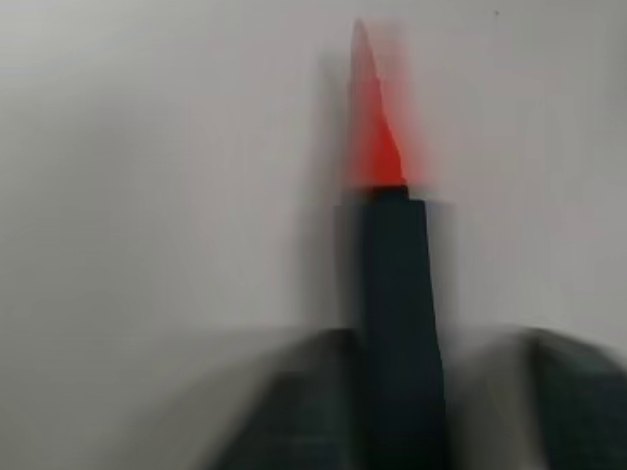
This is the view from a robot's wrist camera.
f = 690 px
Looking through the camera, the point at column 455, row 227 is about 0.106 meters away.
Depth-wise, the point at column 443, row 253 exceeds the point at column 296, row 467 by 0.029 meters.
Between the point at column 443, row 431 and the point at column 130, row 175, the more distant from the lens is the point at column 130, row 175.
